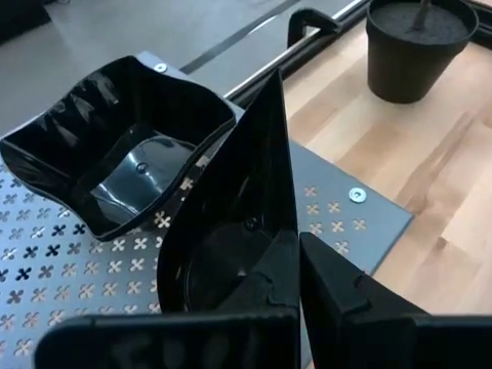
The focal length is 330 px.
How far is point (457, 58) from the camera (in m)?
0.504
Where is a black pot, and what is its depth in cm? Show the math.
Location: (419, 46)
Endpoints: (368, 51), (460, 51)
Apparent span = 460 - 368 = 92 px
True span ≈ 10.2 cm
Distance from the camera = focal length × true span / apparent span = 330 × 10.2 / 92 = 36.6 cm
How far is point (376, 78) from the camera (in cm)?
43.5
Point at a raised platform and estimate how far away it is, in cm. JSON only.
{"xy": [2, 256], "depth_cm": 16.5}
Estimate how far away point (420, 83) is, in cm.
41.2
